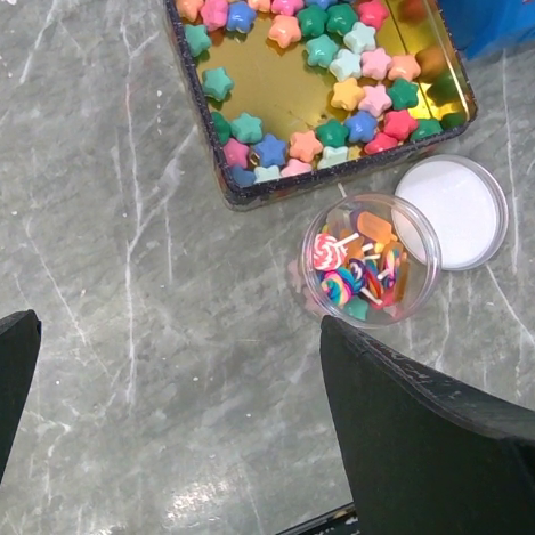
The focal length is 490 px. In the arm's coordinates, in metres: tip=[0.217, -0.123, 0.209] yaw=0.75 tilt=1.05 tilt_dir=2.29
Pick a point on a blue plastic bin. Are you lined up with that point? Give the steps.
Blue plastic bin: at (495, 19)
Spot straight below the gripper: (172, 338)
Error right in the image ~ 0.206 m
Error up in the image ~ 0.206 m
Image right, in the arm's axes = (cos(yaw), sin(yaw)) = (cos(0.75), sin(0.75)) = (0.732, 0.682)
Image up, in the arm's axes = (-sin(yaw), cos(yaw)) = (-0.682, 0.732)
Move = error right * image right + error up * image up = 0.206 * (0.732, 0.682) + 0.206 * (-0.682, 0.732) = (0.010, 0.291) m
Goal = tip + move = (0.217, -0.123) + (0.010, 0.291) = (0.227, 0.168) m
Length of the move = sqrt(0.010**2 + 0.291**2) = 0.291 m
Lined up (within 0.02 m)? 0.291 >= 0.02, so no
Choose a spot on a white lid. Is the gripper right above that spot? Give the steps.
White lid: at (452, 189)
Spot straight below the gripper: (172, 338)
Error right in the image ~ 0.203 m
Error up in the image ~ 0.110 m
Image right, in the arm's axes = (cos(yaw), sin(yaw)) = (cos(0.75), sin(0.75)) = (0.732, 0.682)
Image up, in the arm's axes = (-sin(yaw), cos(yaw)) = (-0.682, 0.732)
Move = error right * image right + error up * image up = 0.203 * (0.732, 0.682) + 0.110 * (-0.682, 0.732) = (0.074, 0.219) m
Goal = tip + move = (0.217, -0.123) + (0.074, 0.219) = (0.291, 0.096) m
Length of the move = sqrt(0.074**2 + 0.219**2) = 0.231 m
Lined up (within 0.02 m)? 0.231 >= 0.02, so no
